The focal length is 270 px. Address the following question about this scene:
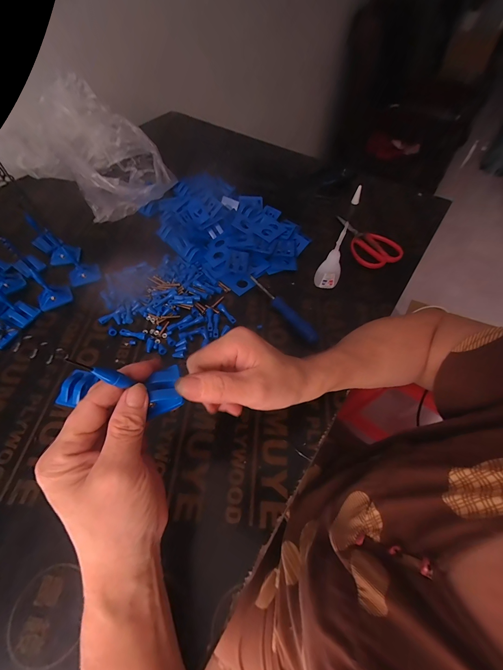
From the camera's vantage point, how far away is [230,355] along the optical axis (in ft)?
0.698

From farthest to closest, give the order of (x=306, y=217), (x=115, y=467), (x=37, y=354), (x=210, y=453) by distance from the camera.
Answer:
(x=306, y=217)
(x=37, y=354)
(x=210, y=453)
(x=115, y=467)

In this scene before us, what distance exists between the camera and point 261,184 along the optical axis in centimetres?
55.3

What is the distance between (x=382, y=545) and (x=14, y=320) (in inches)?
19.61

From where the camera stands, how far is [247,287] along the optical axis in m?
0.425

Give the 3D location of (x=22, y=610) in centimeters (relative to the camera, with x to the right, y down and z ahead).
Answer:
(-18.7, 22.6, 22.3)

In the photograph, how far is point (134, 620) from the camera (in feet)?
0.529

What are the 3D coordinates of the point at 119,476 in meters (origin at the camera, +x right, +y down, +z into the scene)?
(-0.078, 0.083, 0.159)

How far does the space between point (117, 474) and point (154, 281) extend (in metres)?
0.316

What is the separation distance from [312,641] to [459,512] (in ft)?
0.528

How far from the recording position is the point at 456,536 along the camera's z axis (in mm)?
182

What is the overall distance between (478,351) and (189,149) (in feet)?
2.310

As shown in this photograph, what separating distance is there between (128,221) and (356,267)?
43.0cm

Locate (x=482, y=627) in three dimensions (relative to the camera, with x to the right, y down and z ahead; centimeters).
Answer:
(12.3, 15.6, 14.4)

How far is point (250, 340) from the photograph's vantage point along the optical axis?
0.709ft

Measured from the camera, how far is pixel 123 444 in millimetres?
171

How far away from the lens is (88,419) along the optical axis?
17.6cm

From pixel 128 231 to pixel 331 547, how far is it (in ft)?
1.834

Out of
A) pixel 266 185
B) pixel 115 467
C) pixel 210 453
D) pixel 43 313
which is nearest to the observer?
pixel 115 467

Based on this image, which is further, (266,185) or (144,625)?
(266,185)

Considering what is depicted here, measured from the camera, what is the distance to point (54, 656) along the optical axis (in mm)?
209

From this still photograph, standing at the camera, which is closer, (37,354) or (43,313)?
(37,354)

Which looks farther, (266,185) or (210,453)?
(266,185)
